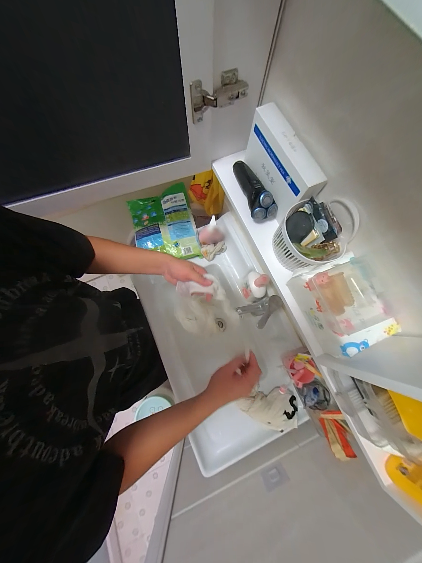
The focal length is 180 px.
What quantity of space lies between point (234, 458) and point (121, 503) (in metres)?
1.250

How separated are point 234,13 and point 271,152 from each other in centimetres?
16.9

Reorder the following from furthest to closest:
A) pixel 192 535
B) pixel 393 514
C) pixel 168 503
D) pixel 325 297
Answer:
pixel 168 503
pixel 192 535
pixel 393 514
pixel 325 297

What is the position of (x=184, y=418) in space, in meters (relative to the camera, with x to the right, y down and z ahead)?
(-0.054, 0.282, 0.369)

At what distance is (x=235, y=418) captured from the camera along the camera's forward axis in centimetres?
63.5

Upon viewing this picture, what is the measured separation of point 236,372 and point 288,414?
34.4 centimetres

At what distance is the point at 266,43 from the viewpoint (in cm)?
28.4

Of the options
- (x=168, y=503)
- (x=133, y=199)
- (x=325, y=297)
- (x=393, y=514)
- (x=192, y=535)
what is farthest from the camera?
(x=133, y=199)

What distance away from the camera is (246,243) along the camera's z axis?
719 millimetres

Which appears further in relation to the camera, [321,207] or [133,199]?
[133,199]

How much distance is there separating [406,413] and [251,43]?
59.4 centimetres

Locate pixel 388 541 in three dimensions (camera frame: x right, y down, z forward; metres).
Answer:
(0.328, 0.478, 0.331)

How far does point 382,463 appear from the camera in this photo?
1.037ft

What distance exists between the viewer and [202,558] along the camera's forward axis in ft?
1.310

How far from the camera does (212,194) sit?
74.6 cm

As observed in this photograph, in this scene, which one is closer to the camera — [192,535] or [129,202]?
[192,535]

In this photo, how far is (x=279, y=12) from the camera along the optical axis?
250mm

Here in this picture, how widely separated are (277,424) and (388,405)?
1.310 ft

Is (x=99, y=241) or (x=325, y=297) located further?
(x=99, y=241)

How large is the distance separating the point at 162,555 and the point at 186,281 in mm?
663

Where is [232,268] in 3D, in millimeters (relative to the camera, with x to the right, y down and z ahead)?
(92, -54, 752)

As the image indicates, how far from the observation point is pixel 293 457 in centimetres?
53.7

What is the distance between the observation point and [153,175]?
41.6cm
